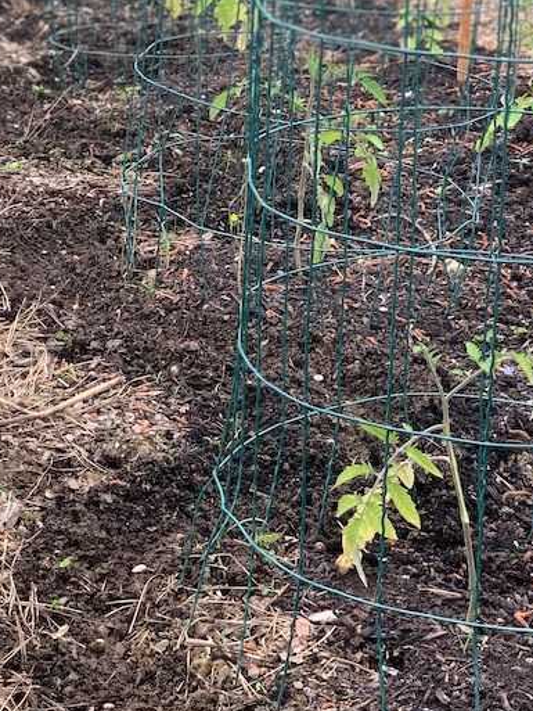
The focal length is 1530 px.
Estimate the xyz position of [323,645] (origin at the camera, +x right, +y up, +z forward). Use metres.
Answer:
(0.10, -0.50, 2.70)

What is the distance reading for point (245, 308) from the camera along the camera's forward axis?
9.30ft

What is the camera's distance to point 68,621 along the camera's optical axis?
2.83 meters

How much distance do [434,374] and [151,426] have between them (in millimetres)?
842

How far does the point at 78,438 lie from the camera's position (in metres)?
3.38

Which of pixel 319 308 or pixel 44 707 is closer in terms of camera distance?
pixel 44 707

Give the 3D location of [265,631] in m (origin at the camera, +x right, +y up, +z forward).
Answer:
(0.00, -0.48, 2.75)

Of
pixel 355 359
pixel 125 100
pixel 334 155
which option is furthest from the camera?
pixel 125 100

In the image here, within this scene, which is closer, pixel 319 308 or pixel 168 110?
pixel 319 308

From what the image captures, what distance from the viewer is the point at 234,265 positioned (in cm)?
417

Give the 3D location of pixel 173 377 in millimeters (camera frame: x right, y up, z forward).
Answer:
(-218, -51, 3612)

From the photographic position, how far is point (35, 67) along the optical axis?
5834 mm

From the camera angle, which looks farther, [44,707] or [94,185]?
[94,185]

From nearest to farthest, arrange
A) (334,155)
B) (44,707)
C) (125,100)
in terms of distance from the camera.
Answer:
(44,707)
(334,155)
(125,100)

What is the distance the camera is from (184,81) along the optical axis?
518cm

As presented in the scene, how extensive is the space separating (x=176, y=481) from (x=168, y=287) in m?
0.98

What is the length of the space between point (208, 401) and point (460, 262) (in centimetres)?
69

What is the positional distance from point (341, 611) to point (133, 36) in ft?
12.1

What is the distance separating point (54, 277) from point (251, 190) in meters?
1.45

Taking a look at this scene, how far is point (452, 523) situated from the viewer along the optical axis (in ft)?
9.83

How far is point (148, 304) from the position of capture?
397cm

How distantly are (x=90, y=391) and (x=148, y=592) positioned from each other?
785 mm

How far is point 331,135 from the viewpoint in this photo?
10.6 feet
